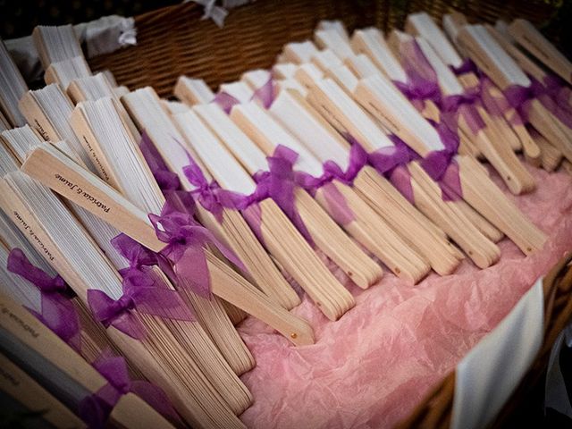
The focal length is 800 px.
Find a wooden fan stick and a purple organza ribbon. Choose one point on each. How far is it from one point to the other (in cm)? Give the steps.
Wooden fan stick: at (147, 237), depth ≈ 48.9 cm
Purple organza ribbon: at (138, 300), depth ≈ 47.2 cm
Offset across the image ≈ 3.7 cm
Depth offset = 48.9 − 47.2 = 1.7 cm
Distance = √(offset across the image² + depth offset²) = √(3.7² + 1.7²) = 4.1 cm
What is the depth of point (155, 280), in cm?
48.6
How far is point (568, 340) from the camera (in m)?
0.560
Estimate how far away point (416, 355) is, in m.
0.502
